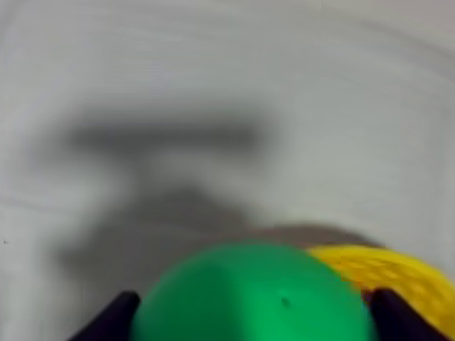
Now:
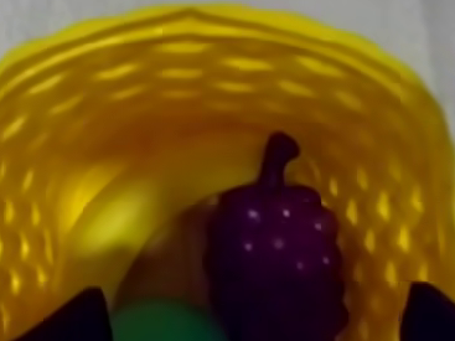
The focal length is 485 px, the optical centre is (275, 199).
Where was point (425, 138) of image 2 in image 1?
[452, 324]
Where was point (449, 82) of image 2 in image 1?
out of view
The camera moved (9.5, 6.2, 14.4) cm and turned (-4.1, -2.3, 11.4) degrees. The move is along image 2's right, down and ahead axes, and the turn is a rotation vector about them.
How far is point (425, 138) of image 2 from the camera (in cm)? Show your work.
In image 1: (452, 324)
Lens distortion: too large to triangulate
Depth by eye ≈ 17.4 cm
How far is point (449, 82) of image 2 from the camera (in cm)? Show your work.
In image 1: out of view, so can't triangulate
Depth by eye ≈ 28.2 cm
